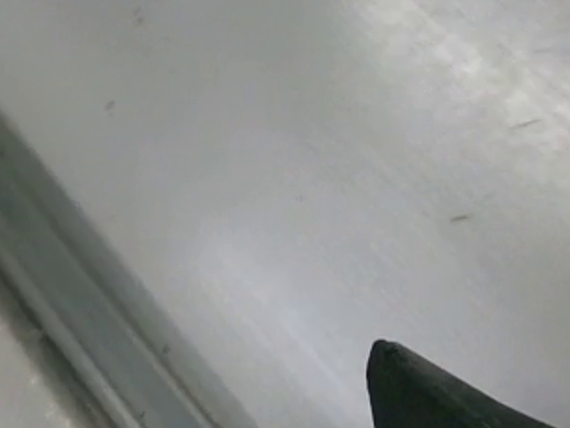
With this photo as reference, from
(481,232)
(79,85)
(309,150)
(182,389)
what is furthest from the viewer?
(79,85)

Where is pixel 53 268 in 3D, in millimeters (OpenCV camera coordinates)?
(-112, 26, 342)

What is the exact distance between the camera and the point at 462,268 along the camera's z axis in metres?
0.251

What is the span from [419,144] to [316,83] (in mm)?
47

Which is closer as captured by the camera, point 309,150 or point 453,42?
point 453,42

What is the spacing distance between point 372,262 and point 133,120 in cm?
12.5

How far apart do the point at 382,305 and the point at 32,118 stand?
0.194 metres

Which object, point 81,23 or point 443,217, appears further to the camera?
point 81,23

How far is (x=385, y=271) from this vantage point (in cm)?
26.3

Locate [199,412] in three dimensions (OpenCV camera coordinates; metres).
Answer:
(-0.036, 0.083, 0.300)

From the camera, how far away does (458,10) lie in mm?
259

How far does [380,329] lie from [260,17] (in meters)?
0.129

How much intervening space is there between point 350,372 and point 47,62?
0.205m

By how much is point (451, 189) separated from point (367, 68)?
0.177 feet

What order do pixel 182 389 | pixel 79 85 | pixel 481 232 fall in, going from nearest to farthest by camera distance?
pixel 481 232 < pixel 182 389 < pixel 79 85

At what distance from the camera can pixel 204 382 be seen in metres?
0.297

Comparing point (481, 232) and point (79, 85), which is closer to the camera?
point (481, 232)

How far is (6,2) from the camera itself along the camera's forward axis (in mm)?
361

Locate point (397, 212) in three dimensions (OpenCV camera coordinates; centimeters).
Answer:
(3.8, 0.0, 26.3)

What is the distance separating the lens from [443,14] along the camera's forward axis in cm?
26.1

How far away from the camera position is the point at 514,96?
249 mm

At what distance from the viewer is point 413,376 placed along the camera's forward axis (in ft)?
0.404

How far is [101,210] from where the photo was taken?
0.323 metres
